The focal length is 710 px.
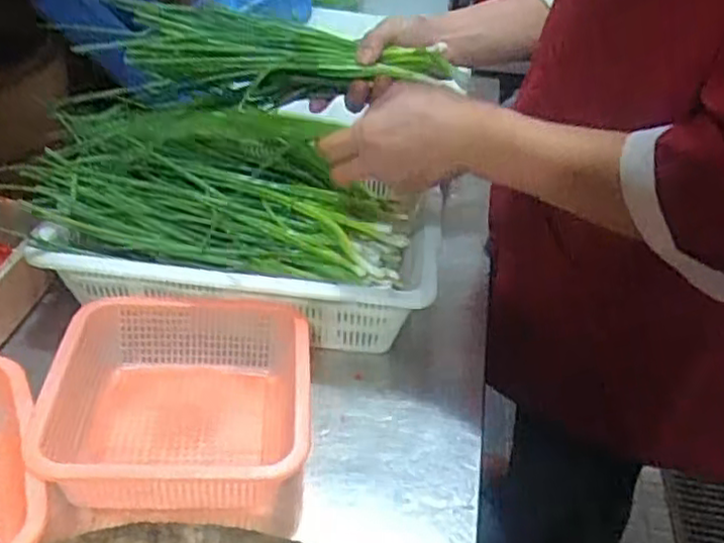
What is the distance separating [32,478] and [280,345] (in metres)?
0.264

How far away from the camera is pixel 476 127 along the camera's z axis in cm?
55.3

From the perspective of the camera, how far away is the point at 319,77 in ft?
2.467

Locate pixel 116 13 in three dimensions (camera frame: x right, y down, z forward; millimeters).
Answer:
(-268, -281, 775)

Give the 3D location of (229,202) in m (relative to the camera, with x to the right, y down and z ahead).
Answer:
(-0.140, -0.073, 0.748)

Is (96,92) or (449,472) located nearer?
(449,472)

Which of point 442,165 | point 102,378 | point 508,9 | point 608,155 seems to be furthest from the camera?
point 508,9

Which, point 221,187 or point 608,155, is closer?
point 608,155

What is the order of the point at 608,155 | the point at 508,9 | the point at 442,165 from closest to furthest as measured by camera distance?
the point at 608,155 < the point at 442,165 < the point at 508,9

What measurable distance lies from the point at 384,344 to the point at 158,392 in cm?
22.8

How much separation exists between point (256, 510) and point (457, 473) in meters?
0.179

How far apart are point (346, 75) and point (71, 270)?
0.342 metres

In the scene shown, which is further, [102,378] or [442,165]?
[102,378]

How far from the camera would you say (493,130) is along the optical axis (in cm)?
54.8

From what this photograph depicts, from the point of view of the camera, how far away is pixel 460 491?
61.0cm

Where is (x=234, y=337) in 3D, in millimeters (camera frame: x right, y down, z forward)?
(-126, 66, 703)

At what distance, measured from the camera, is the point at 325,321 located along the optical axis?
0.727 metres

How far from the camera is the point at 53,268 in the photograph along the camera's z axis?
0.690m

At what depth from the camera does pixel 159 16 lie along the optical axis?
758mm

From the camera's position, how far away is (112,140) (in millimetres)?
797

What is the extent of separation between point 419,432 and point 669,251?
28.4 cm

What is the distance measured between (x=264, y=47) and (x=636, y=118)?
409mm

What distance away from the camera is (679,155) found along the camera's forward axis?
0.426m
